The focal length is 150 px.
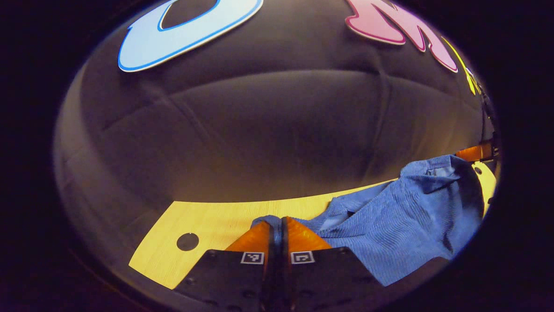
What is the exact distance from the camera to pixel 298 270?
0.161 feet

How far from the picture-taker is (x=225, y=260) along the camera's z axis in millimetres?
55

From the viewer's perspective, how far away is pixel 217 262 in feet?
0.171

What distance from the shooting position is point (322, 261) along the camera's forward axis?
0.054m
